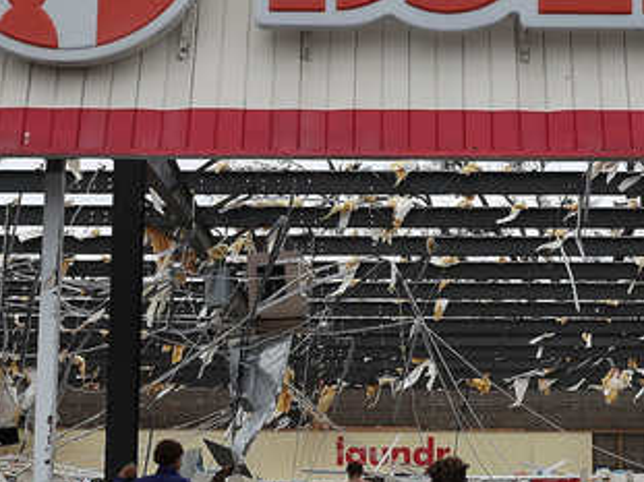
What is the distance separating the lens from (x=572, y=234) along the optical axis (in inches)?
691

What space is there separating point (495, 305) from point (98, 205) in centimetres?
807

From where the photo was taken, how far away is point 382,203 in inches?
637

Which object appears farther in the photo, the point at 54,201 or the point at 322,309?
the point at 322,309

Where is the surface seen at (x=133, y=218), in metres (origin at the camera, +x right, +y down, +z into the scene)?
(-1.53, -0.18, 10.92)

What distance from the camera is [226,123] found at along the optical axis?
326 inches

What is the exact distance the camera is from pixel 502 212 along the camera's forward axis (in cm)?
1676

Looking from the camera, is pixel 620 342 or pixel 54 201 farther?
pixel 620 342

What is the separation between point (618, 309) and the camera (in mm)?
22368

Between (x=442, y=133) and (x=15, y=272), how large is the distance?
9804 millimetres

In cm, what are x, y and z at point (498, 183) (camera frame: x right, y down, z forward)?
(201, -66, 1515)

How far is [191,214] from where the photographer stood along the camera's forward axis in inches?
581

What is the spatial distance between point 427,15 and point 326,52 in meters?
0.68

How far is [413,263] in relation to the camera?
19324 mm

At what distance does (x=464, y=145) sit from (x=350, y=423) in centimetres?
2809

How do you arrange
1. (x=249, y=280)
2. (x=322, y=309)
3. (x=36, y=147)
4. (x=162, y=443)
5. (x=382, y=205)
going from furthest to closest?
1. (x=322, y=309)
2. (x=382, y=205)
3. (x=249, y=280)
4. (x=162, y=443)
5. (x=36, y=147)

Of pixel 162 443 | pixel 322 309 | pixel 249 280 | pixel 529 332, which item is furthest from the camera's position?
pixel 529 332

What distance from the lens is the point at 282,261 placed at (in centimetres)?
1236

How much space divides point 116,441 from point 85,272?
9622 mm

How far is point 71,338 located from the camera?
69.0ft

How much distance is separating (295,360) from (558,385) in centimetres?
1218

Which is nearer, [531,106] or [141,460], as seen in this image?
[531,106]

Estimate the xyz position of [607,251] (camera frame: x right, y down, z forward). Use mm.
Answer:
(3918, 141, 18121)
